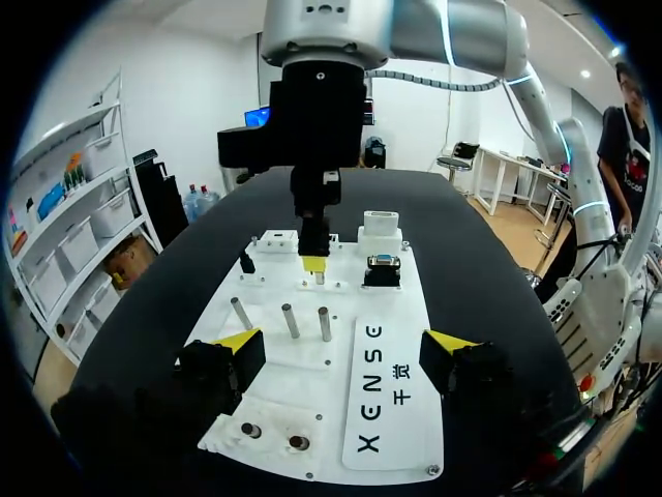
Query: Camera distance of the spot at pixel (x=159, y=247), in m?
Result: It's about 1.228 m away.
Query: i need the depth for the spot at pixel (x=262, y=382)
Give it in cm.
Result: Estimated at 15.5 cm.
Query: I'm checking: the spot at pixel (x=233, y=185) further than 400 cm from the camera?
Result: no
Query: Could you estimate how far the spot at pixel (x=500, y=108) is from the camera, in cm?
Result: Roughly 173.1 cm.
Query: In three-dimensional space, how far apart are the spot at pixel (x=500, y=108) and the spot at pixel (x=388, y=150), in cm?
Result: About 172.5 cm, straight-line.
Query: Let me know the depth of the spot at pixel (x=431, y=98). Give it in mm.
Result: The depth is 2167 mm.
